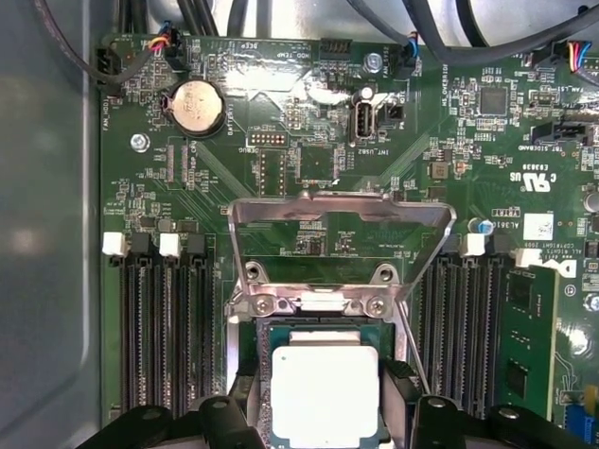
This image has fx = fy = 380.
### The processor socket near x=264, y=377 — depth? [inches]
5.8

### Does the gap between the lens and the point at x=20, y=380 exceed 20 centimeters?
No.

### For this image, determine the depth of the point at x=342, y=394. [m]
0.141

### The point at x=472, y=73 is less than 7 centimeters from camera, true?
No.

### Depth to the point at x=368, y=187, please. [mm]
160

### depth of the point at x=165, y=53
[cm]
14.1

